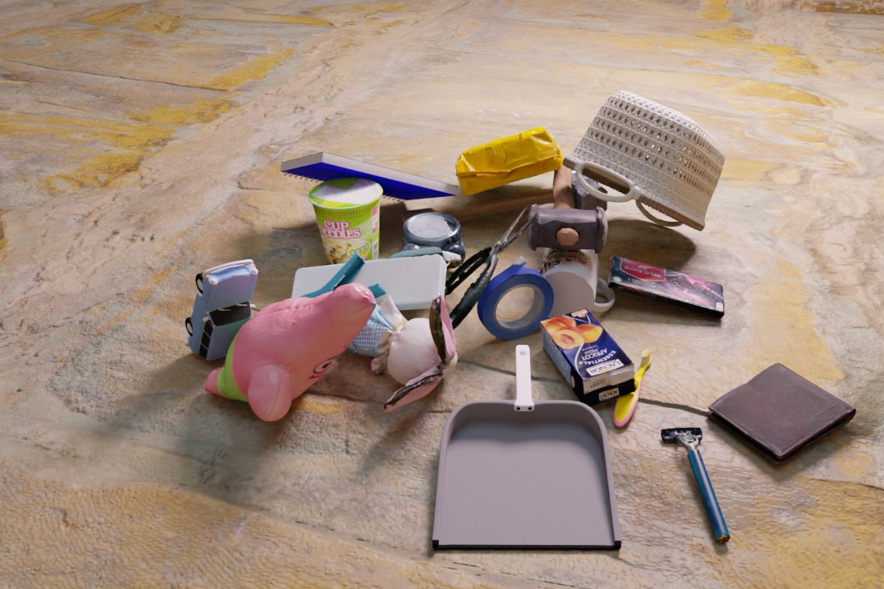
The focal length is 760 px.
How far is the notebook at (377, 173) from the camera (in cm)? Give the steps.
Edges: (292, 160), (452, 196)
True size across the view ≈ 24.2 cm
Size in the image = sqrt((452 - 292)^2 + (196 - 160)^2) = 164 px
Distance from the camera = focal length * true size / size in the image = 760 * 24.2 / 164 = 112.1 cm
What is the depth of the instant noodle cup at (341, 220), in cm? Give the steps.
Edges: (343, 177), (343, 263)
True size across the view ≈ 11.7 cm
Size in the image = 263 - 177 = 86 px
Distance from the camera = focal length * true size / size in the image = 760 * 11.7 / 86 = 103.4 cm
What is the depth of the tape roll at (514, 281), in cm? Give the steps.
Edges: (542, 275), (487, 330)
True size across the view ≈ 9.3 cm
Size in the image = sqrt((542 - 487)^2 + (330 - 275)^2) = 78 px
Distance from the camera = focal length * true size / size in the image = 760 * 9.3 / 78 = 90.6 cm
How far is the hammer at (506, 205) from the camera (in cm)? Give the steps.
Edges: (406, 212), (597, 198)
True size across the view ≈ 30.1 cm
Size in the image = sqrt((597 - 406)^2 + (212 - 198)^2) = 192 px
Distance from the camera = focal length * true size / size in the image = 760 * 30.1 / 192 = 119.1 cm
